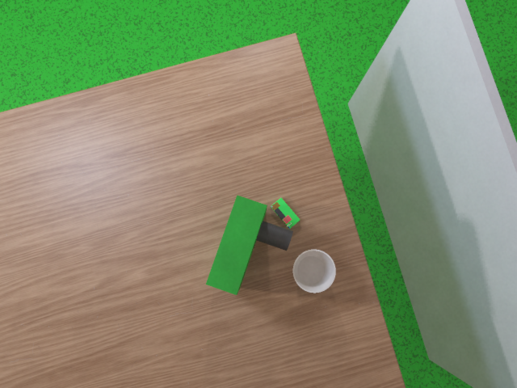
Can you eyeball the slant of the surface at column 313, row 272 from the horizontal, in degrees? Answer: Around 0 degrees
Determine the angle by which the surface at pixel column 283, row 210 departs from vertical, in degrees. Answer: Around 90 degrees
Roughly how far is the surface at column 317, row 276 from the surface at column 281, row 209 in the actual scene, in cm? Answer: Around 16 cm
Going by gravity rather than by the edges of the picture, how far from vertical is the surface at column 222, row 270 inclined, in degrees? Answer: Around 90 degrees
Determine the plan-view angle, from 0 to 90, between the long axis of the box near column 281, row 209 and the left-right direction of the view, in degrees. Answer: Around 50 degrees
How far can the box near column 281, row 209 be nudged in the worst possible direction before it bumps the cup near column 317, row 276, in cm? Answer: Around 6 cm
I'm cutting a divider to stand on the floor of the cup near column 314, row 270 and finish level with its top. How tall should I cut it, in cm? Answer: Around 5 cm
